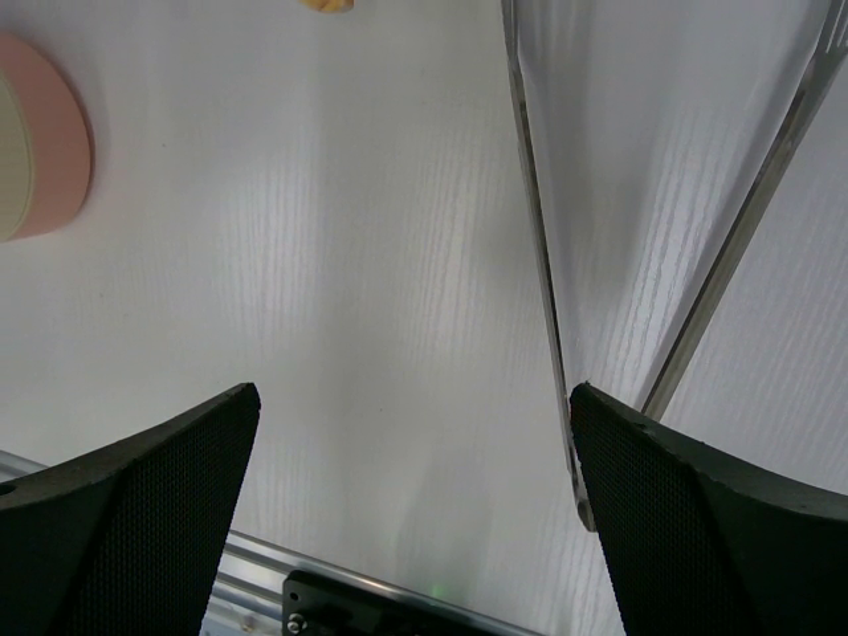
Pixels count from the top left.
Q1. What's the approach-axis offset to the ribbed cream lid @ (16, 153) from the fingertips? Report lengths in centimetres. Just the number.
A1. 14.8

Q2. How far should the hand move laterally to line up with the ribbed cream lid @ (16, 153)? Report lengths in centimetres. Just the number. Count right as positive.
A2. -19.8

